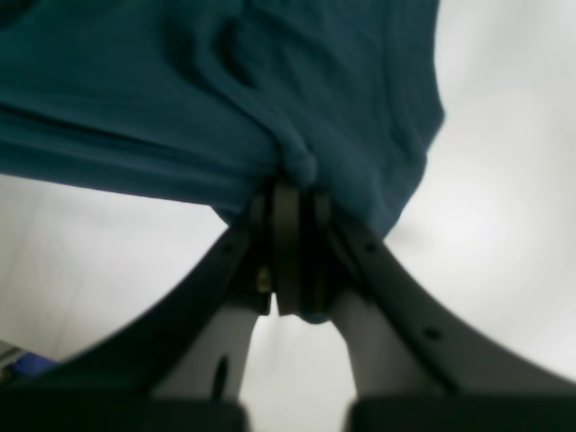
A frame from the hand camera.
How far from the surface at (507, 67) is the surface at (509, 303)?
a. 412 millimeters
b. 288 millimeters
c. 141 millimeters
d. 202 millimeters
c.
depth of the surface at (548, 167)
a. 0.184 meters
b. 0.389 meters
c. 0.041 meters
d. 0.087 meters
a.
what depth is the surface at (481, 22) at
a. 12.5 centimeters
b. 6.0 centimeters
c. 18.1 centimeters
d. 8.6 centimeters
c.
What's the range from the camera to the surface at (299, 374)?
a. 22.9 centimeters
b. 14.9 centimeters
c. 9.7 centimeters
a.
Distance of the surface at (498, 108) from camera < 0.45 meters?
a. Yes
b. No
a.
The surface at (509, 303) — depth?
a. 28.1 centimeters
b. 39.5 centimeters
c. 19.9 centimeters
c.
